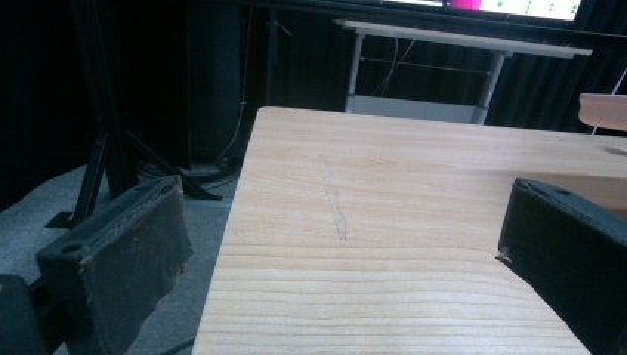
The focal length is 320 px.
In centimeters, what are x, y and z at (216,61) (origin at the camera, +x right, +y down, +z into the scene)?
(-35.2, -42.2, 115.9)

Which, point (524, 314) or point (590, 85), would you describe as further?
point (590, 85)

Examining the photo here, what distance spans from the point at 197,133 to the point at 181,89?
0.631 feet

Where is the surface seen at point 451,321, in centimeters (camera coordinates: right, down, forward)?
(7.3, 7.6, 16.8)

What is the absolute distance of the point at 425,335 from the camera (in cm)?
15.9

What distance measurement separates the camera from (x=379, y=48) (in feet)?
3.770

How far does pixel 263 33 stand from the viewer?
1.103m

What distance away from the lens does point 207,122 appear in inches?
49.75

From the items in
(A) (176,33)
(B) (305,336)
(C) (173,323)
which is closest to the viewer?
(B) (305,336)

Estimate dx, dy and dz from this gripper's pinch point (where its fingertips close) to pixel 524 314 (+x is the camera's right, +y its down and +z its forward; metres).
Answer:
(0.107, 0.068, 0.063)

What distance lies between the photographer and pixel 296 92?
47.69 inches

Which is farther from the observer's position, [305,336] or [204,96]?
[204,96]

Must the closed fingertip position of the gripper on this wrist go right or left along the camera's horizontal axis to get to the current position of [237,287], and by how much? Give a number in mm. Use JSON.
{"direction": "left", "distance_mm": 51}

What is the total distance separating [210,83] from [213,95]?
0.145ft

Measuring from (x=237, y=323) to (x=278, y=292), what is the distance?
1.09 inches

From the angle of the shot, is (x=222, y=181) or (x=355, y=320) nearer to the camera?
(x=355, y=320)

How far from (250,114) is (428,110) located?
2.205 feet

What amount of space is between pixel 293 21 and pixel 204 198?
720 mm

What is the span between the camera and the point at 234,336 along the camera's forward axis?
5.82 inches

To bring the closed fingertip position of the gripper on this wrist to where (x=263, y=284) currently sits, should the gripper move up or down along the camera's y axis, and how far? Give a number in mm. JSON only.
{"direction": "down", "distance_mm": 51}

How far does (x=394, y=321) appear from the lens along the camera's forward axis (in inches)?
6.47

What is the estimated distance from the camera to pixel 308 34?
3.681ft

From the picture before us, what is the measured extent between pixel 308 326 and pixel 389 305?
0.155 feet

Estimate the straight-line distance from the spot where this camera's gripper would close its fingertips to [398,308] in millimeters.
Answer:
93

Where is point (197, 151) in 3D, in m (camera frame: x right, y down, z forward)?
(-0.478, -0.108, 1.317)

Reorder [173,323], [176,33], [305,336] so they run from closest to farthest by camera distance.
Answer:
[305,336] → [173,323] → [176,33]

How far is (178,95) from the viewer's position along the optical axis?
1164 mm
